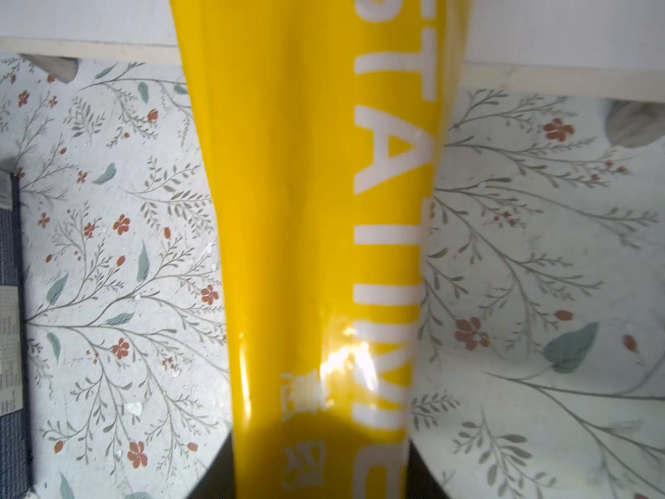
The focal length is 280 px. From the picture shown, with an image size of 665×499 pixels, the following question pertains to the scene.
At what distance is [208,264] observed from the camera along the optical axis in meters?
0.21

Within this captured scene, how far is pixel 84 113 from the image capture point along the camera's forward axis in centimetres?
25.5

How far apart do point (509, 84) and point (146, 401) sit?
0.29m

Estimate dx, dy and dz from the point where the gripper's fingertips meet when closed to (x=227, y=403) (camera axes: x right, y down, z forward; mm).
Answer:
(-70, 54, 101)

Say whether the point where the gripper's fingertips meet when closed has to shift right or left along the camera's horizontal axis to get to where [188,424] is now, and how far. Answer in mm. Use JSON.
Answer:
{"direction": "left", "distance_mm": 99}

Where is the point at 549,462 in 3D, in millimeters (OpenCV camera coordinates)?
(116, 107, 158)

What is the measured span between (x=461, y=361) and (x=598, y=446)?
73 mm

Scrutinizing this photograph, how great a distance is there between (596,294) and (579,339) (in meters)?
0.03

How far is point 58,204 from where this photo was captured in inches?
9.79

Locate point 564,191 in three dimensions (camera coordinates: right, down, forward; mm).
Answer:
(136, -32, 170)

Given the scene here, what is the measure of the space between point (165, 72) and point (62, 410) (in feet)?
0.93

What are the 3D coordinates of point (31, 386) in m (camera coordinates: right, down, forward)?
(-0.261, 0.111, 0.232)

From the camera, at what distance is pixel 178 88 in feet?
0.77

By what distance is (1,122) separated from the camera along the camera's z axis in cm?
27.8

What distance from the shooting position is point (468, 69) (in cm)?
12.7

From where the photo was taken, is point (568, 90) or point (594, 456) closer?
point (568, 90)

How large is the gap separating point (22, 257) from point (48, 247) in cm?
3.2

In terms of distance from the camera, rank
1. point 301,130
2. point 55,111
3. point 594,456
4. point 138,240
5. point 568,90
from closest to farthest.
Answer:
point 301,130, point 568,90, point 594,456, point 138,240, point 55,111

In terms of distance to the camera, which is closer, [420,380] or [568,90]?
[568,90]

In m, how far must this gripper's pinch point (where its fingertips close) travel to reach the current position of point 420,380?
0.10

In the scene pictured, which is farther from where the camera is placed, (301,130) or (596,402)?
(596,402)

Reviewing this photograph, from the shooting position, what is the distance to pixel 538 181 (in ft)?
0.57

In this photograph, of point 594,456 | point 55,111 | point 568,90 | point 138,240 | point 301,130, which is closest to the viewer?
point 301,130

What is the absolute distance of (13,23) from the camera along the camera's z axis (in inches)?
7.55

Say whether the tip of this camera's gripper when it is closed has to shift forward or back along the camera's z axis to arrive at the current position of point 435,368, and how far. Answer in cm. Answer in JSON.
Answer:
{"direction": "forward", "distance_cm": 7.8}

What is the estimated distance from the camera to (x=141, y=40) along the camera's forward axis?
0.16 metres

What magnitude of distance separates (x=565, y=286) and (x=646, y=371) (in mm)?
51
